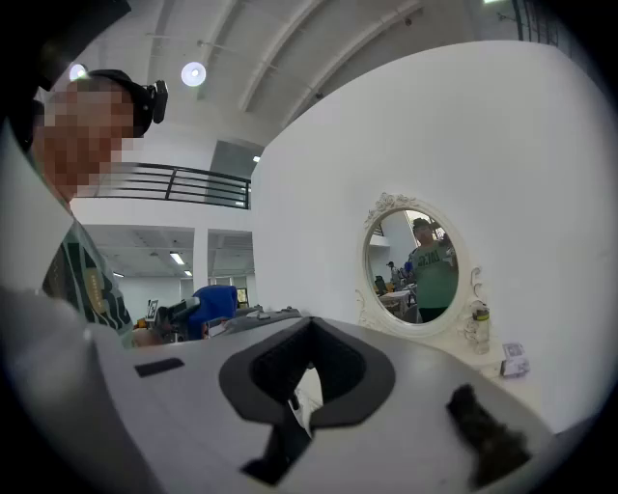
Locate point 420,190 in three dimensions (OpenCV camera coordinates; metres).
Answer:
(0.508, -0.265, 0.558)

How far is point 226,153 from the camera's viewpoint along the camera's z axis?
122.46 inches

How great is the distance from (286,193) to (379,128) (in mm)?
1091

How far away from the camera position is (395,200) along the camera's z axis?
0.62 meters

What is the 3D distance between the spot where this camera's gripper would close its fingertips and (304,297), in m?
1.16

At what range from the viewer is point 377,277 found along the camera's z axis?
755 mm

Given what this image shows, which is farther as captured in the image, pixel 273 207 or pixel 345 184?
pixel 273 207

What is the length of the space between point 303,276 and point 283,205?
2.741 feet

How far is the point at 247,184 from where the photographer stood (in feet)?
9.38

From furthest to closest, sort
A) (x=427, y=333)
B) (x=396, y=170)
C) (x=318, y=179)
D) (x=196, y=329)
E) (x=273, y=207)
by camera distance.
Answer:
(x=273, y=207)
(x=318, y=179)
(x=396, y=170)
(x=427, y=333)
(x=196, y=329)

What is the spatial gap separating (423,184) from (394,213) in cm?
20.1

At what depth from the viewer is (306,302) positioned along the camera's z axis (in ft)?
3.89

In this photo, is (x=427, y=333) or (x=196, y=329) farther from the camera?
(x=427, y=333)

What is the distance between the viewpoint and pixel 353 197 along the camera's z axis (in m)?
0.86

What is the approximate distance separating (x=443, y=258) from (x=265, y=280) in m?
1.89

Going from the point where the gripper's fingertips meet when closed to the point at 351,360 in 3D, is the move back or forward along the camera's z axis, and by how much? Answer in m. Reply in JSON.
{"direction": "back", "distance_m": 0.042}

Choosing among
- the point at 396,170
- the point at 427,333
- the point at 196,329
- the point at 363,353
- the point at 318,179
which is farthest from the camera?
the point at 318,179

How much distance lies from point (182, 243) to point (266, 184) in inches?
91.53

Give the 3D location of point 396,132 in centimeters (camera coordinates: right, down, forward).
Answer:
(48.0, -64.7, 62.4)

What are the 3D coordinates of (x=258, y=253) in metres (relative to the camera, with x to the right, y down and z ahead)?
(-0.806, 0.090, 2.150)

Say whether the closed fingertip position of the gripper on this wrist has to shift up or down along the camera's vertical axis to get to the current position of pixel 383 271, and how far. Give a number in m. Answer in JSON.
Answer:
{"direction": "down", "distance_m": 0.077}

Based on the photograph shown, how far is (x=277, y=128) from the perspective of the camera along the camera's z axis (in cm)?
358.5

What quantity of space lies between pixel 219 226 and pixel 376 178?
238.0 centimetres

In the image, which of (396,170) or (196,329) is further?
(396,170)

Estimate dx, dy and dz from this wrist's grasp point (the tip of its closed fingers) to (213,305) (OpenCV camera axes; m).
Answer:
(-0.200, 0.071, 0.159)

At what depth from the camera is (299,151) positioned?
4.506 feet

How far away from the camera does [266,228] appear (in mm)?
1909
